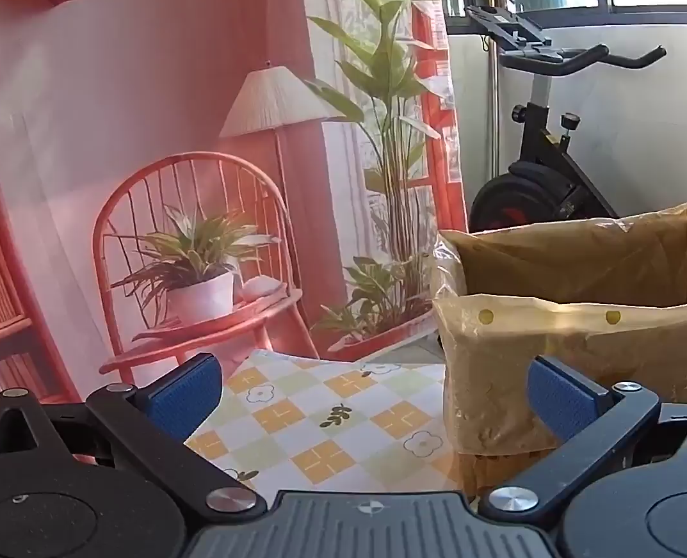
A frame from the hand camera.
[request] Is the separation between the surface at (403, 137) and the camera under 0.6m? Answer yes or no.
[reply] No
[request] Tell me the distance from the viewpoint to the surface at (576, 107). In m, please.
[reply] 1.30
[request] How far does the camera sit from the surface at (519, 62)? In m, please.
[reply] 0.91
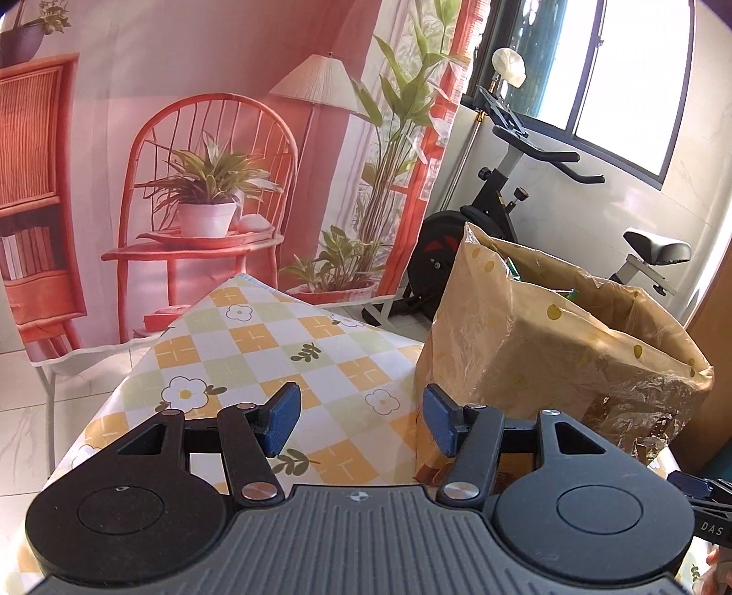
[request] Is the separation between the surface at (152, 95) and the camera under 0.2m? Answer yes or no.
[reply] No
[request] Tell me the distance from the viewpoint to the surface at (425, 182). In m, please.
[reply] 0.98
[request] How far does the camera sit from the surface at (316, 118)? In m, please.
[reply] 0.68
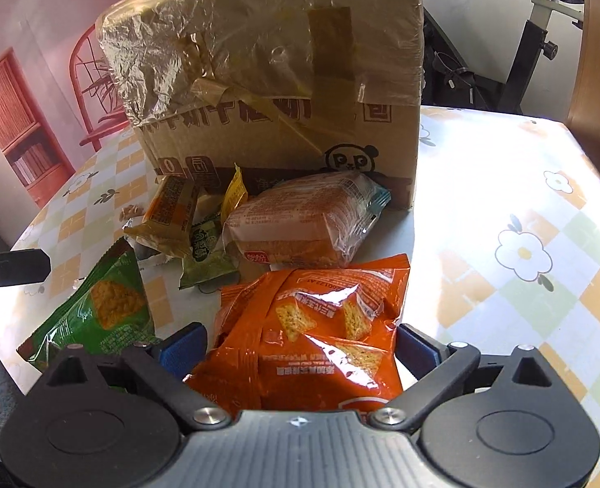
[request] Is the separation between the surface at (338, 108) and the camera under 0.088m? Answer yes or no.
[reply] No
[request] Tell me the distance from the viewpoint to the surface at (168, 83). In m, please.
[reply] 0.21
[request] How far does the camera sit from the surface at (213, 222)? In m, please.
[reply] 0.26
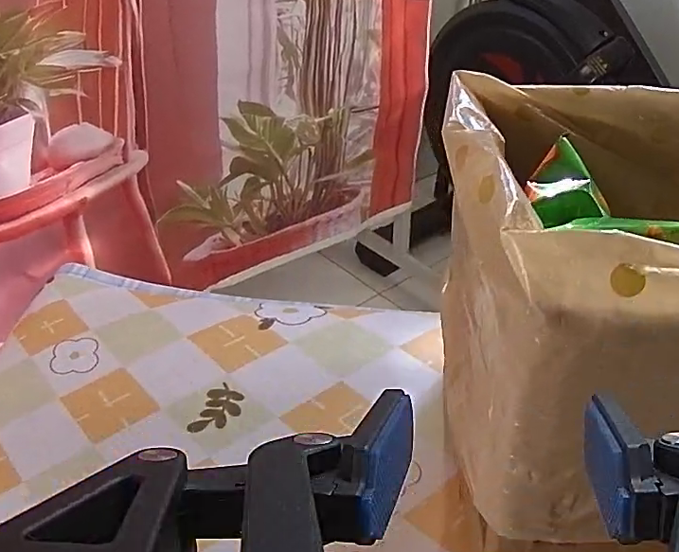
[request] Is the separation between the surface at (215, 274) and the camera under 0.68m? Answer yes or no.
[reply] No
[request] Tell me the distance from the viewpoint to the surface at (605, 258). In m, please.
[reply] 0.19
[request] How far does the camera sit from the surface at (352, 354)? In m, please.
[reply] 0.48
